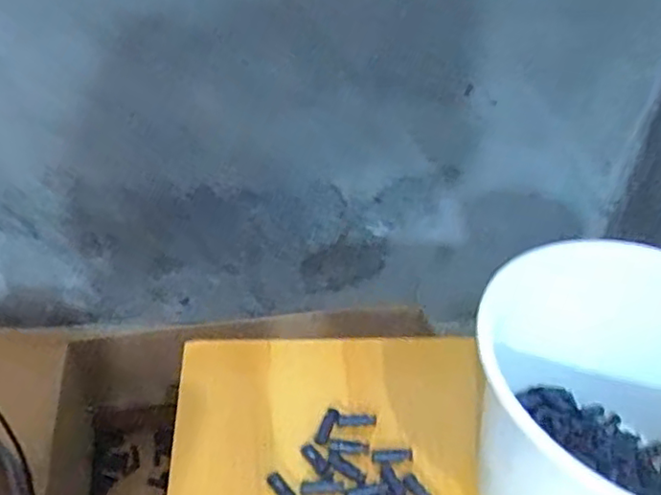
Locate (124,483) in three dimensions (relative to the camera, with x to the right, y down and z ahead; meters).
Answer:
(-0.279, 0.319, 0.856)

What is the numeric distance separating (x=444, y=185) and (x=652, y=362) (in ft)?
2.077

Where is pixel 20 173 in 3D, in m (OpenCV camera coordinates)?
(-0.426, -0.101, 0.899)

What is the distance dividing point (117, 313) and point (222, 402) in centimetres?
73.7

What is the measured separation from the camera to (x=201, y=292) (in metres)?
1.046

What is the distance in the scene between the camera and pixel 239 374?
39.4 centimetres

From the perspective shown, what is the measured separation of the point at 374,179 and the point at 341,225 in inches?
3.96

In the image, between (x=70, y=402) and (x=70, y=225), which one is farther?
(x=70, y=225)

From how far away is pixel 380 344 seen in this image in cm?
42.3

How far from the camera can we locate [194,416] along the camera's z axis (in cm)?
37.1

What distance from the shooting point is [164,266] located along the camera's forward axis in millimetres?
1013

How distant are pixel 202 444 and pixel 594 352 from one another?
0.775 ft

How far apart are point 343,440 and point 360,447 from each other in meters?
0.011

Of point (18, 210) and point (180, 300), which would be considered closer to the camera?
point (18, 210)

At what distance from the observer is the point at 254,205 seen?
95.3cm

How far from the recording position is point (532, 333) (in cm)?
37.8

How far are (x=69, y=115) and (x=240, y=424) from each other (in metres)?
0.631

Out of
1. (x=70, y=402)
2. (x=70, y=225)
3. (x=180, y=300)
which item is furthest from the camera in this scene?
(x=180, y=300)

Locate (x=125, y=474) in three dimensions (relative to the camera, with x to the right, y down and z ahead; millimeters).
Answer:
(-277, 308, 858)

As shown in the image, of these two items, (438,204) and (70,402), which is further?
(438,204)

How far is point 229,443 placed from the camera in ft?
1.175

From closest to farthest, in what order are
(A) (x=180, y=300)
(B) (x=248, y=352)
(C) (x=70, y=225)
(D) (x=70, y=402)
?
(B) (x=248, y=352)
(D) (x=70, y=402)
(C) (x=70, y=225)
(A) (x=180, y=300)

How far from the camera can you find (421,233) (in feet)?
3.363
